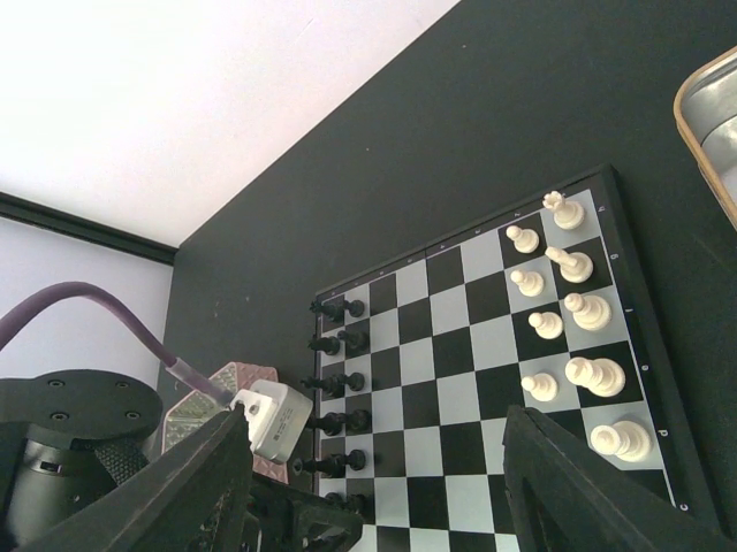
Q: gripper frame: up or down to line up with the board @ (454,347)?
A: down
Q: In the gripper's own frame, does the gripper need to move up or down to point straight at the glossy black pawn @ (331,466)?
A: down
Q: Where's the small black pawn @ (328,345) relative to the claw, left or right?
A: left
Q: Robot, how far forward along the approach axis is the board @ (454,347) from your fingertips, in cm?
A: 19.0 cm
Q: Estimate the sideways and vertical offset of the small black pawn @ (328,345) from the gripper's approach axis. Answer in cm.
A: left: 3.8 cm / down: 15.6 cm
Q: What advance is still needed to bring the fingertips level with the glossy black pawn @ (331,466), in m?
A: 0.182 m
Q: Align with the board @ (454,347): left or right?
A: right
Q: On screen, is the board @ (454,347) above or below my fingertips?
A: above
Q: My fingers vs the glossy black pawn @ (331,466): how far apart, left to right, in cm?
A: left: 3.2 cm
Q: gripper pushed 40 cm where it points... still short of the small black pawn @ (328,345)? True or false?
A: false
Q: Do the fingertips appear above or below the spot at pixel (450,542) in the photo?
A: above
